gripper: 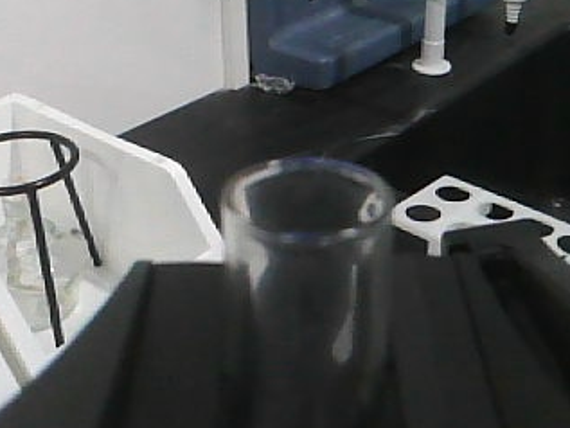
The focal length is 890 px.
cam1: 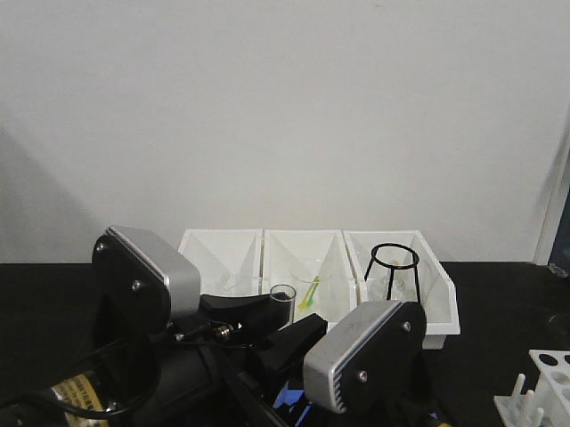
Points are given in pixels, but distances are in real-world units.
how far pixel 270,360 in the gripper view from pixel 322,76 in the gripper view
Around 33.1 inches
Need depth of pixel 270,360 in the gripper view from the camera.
Around 3.9 inches
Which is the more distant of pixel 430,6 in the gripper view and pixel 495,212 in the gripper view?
Pixel 430,6 in the gripper view
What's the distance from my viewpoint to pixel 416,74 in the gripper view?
Around 39.1 inches
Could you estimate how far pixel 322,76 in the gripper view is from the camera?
Around 36.4 inches
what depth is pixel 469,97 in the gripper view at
Around 38.2 inches
